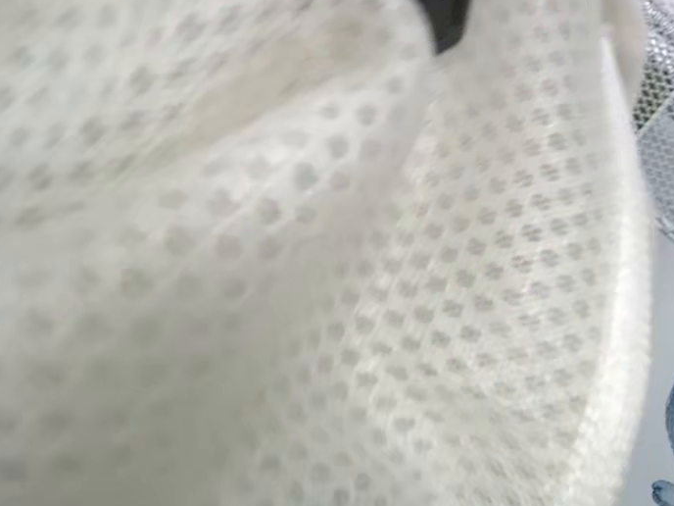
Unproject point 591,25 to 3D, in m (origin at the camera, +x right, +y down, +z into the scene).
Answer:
(0.054, -0.045, 0.129)

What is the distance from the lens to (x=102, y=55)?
94 mm

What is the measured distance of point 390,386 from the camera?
14.3cm

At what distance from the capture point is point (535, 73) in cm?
12.8

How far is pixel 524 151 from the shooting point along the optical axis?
0.132 m

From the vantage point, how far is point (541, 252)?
13.4 cm

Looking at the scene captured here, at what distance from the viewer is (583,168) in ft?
0.429

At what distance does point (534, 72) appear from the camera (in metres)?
0.128

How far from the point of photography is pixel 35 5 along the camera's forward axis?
0.092m

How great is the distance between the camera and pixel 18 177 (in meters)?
0.095
